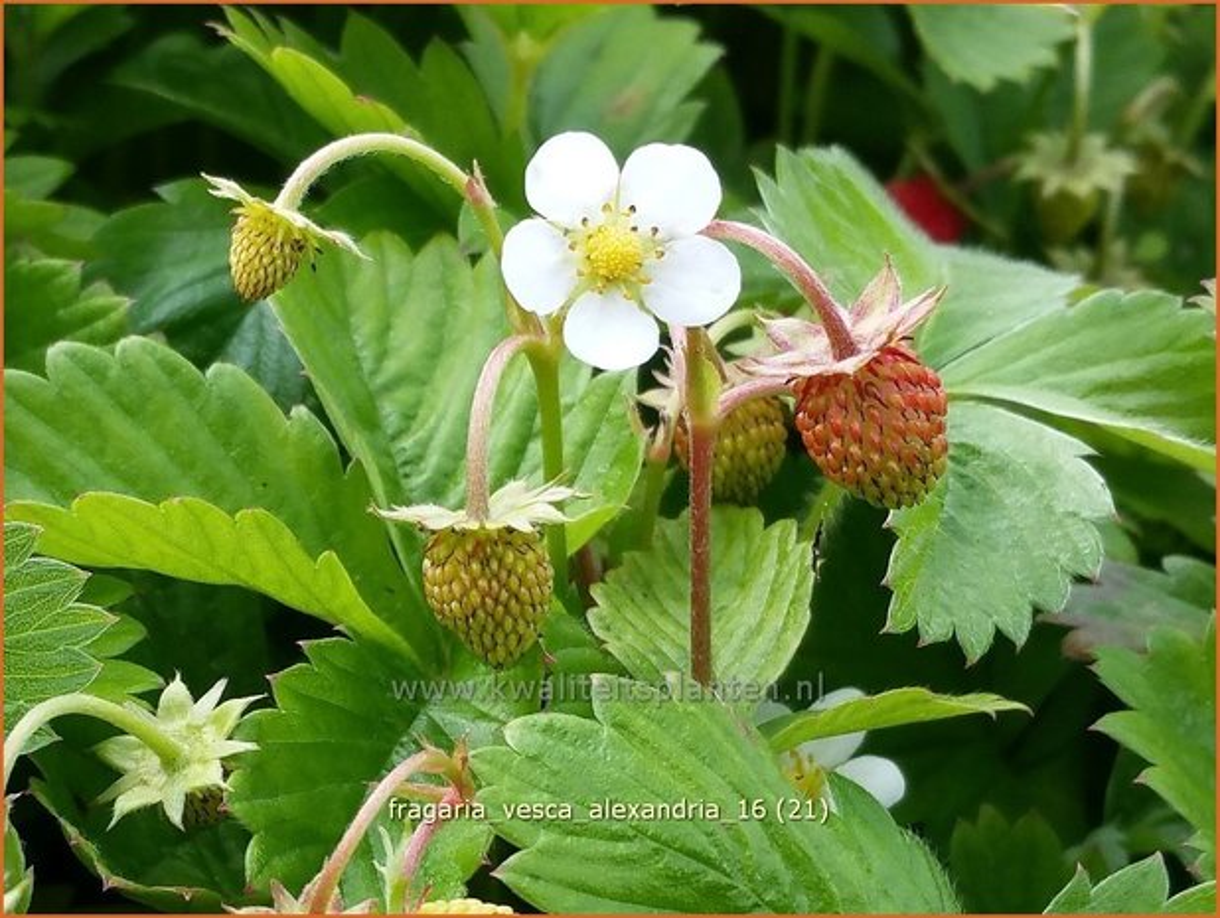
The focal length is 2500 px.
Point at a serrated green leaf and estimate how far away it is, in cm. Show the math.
Position in the image: (697, 840)
Edges: (476, 772), (946, 883)
Span in pixels = √((946 − 476)² + (883 − 772)²) = 483 px
Physical span ≈ 3.7 cm
Distance from the camera = focal length × physical span ÷ span in pixels = 2500 × 3.7 ÷ 483 = 19.2 cm
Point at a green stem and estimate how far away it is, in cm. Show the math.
Position in the image: (701, 490)
Edges: (697, 328), (701, 684)
Span in pixels = √((701 − 697)² + (684 − 328)²) = 356 px
Physical span ≈ 2.8 cm
Distance from the camera = focal length × physical span ÷ span in pixels = 2500 × 2.8 ÷ 356 = 19.7 cm
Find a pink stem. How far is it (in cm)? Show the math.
Position in the image: (484, 425)
Edges: (470, 516), (506, 338)
Span in pixels = √((506 − 470)² + (516 − 338)²) = 182 px
Physical span ≈ 1.4 cm
Distance from the camera = focal length × physical span ÷ span in pixels = 2500 × 1.4 ÷ 182 = 19.2 cm
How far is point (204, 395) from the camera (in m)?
0.215
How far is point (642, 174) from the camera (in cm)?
19.8
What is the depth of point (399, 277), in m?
0.232
